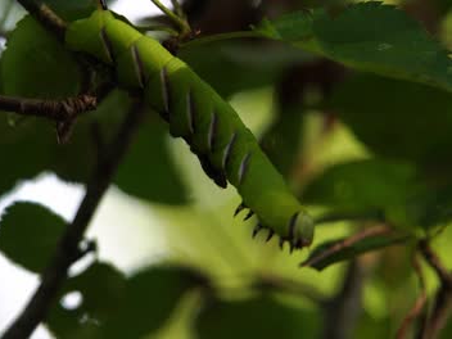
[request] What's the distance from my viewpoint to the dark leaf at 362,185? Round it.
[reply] About 25in
